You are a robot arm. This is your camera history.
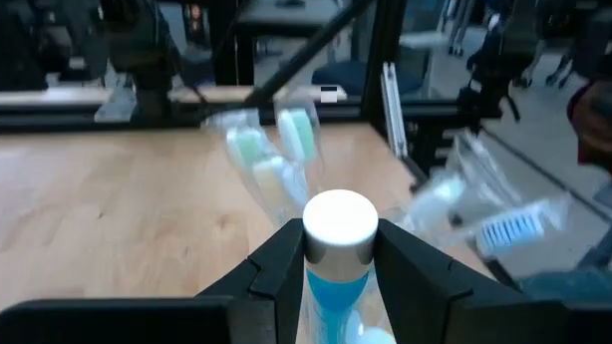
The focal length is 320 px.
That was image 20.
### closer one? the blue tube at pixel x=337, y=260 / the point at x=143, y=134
blue tube at pixel x=337, y=260

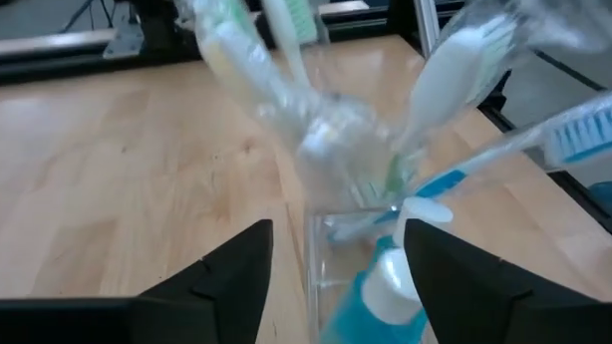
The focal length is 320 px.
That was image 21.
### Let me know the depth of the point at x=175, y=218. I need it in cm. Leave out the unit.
26.9

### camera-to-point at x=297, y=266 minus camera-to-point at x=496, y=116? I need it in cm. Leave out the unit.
-12.1

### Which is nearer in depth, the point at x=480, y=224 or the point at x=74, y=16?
point at x=480, y=224

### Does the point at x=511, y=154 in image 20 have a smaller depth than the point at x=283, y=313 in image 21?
No

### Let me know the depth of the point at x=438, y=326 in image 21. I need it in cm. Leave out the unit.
8.4

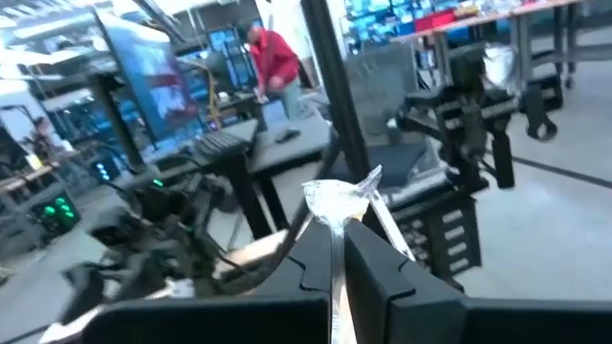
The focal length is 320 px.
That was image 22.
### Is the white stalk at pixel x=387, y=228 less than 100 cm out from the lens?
Yes

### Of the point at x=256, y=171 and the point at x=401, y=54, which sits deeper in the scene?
point at x=401, y=54

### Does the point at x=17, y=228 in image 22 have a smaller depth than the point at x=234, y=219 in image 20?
No

